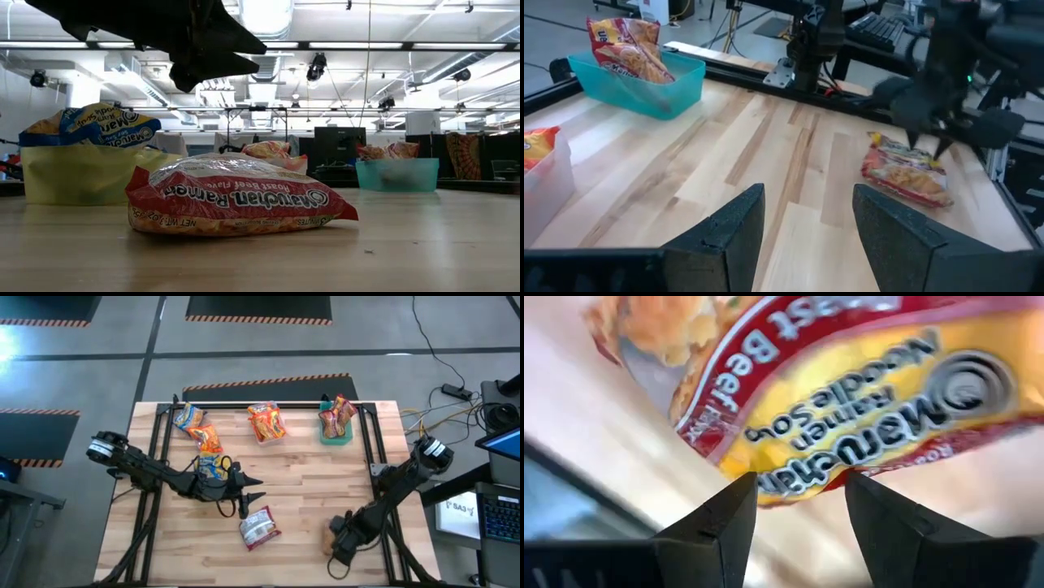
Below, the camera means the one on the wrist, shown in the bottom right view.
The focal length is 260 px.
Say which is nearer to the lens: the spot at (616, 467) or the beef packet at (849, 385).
The beef packet at (849, 385).
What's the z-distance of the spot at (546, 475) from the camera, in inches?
6.8 inches.
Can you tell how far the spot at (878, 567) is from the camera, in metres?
0.082 metres.
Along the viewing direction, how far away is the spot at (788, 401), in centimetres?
8.5 centimetres.
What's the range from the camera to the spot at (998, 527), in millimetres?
145 millimetres.
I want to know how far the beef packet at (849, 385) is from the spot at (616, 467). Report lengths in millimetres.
152 millimetres.
